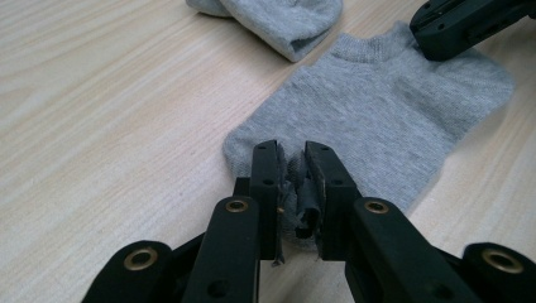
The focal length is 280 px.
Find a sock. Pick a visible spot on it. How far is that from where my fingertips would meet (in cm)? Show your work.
Where the fingertips would meet: pixel (291, 169), depth: about 11.4 cm
Sock: pixel (386, 104), depth: about 12.7 cm
Ahead = object depth - fingertip depth = 12.7 - 11.4 = 1.3 cm
Right of the fingertips: about 4.5 cm
Down from the fingertips: about -3.0 cm
Total distance = sqrt(ahead^2 + right^2 + down^2) = sqrt(1.3^2 + 4.5^2 + (-3.0)^2) = 5.6 cm
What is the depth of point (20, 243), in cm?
10.2
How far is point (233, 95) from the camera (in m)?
0.139
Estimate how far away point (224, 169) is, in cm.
11.8
